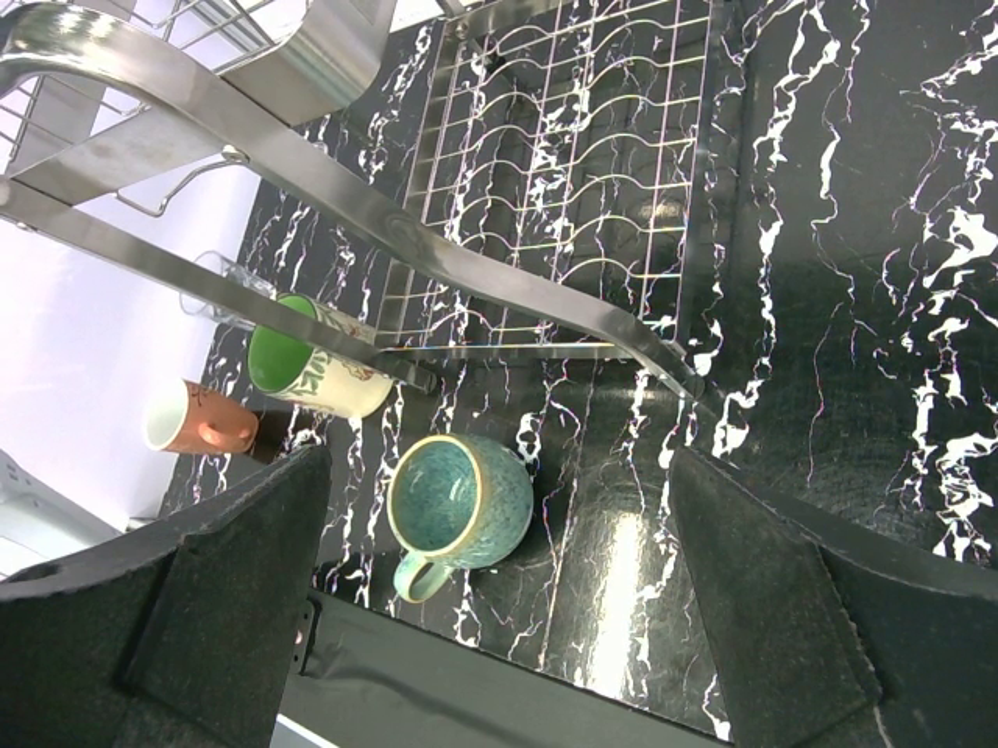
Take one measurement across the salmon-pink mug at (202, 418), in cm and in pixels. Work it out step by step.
Real size ≈ 7.2 cm
Edges: (198, 453), (206, 388)
Size in the image = √((206 − 198)² + (453 − 388)²) = 65 px
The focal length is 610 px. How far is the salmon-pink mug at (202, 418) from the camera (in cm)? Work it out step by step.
Depth = focal length × real size ÷ size in the image = 610 × 7.2 ÷ 65 = 67.6 cm
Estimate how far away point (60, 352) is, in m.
0.756
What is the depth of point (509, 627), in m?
0.496
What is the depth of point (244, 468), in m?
0.733
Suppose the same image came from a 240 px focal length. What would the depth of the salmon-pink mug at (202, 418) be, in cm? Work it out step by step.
Depth = focal length × real size ÷ size in the image = 240 × 7.2 ÷ 65 = 26.6 cm
